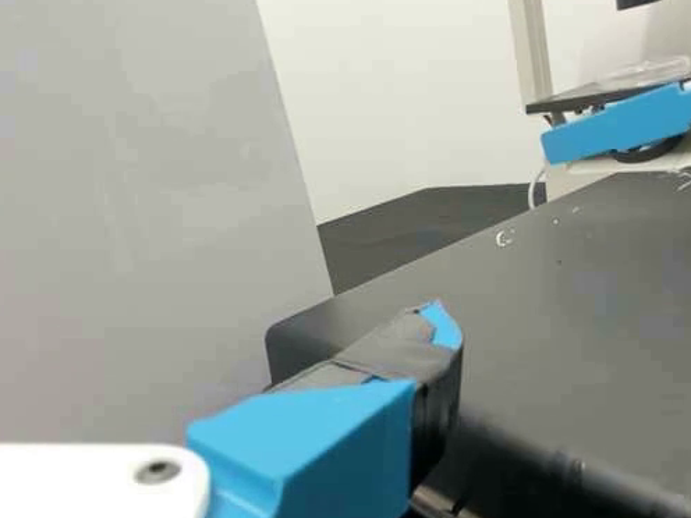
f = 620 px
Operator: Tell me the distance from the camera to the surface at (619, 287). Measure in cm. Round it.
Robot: about 30 cm
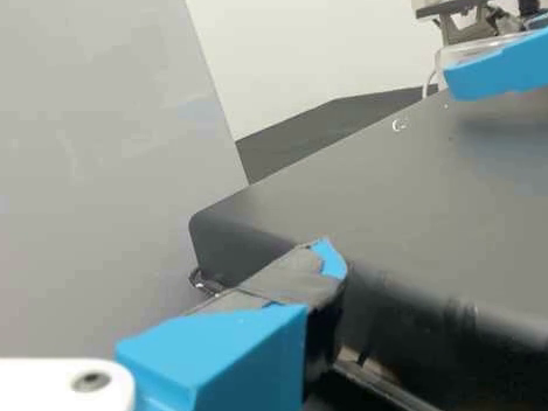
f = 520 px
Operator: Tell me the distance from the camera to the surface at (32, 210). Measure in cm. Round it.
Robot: about 29 cm
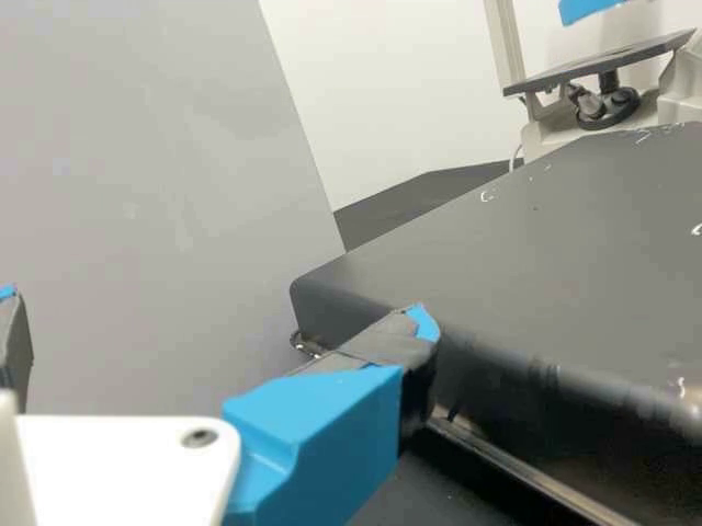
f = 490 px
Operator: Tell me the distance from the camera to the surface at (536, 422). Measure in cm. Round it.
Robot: about 18 cm
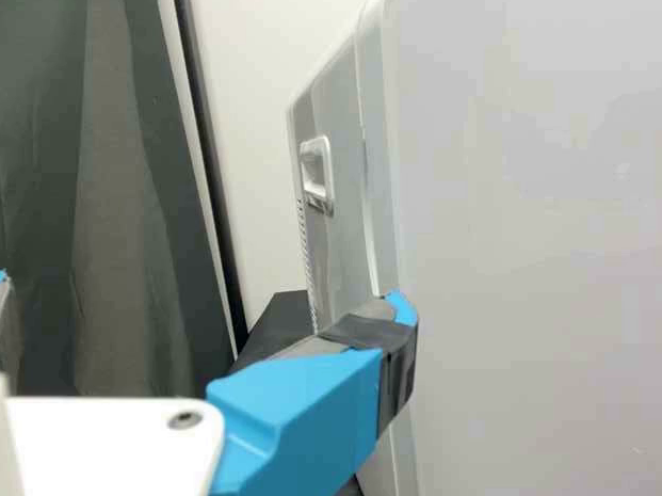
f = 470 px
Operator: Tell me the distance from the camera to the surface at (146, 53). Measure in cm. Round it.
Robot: about 103 cm
